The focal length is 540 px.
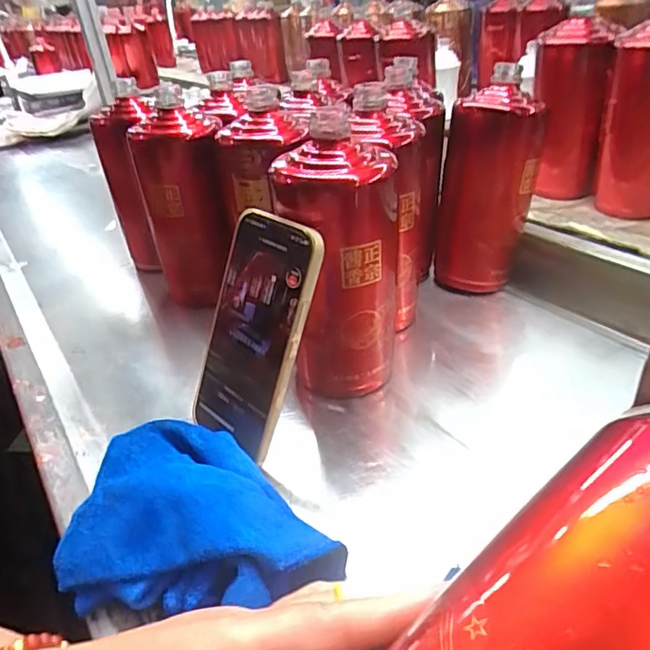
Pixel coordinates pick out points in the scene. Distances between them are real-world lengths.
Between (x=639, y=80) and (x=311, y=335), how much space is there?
1.277 ft

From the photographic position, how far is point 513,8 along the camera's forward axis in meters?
0.76

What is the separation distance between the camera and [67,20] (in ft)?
5.10

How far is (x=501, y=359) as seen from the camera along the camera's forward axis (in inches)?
17.00

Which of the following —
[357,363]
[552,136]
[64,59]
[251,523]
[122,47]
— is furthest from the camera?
[64,59]

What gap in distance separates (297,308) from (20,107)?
149.4cm

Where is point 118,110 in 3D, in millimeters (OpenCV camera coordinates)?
(-201, -209, 524)

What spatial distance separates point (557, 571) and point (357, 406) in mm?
241

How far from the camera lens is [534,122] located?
0.44 m

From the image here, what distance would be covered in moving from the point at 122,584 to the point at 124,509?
0.04m

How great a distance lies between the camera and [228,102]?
51.7cm

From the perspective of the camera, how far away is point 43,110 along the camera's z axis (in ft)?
4.56

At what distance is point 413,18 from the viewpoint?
2.290 feet

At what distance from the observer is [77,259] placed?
59.56 inches

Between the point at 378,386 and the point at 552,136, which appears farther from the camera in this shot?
the point at 552,136

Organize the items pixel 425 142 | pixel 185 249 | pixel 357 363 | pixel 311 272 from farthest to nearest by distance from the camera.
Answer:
pixel 185 249
pixel 425 142
pixel 357 363
pixel 311 272

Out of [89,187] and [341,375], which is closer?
[341,375]

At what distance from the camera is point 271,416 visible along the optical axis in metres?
0.34

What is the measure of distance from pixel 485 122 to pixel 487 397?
0.745 feet

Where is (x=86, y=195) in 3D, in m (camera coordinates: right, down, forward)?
(-0.558, -0.302, 1.264)

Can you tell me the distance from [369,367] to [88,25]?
1.26m

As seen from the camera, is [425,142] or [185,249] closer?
[425,142]

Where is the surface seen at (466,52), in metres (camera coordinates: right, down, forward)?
(0.211, -0.407, 0.805)
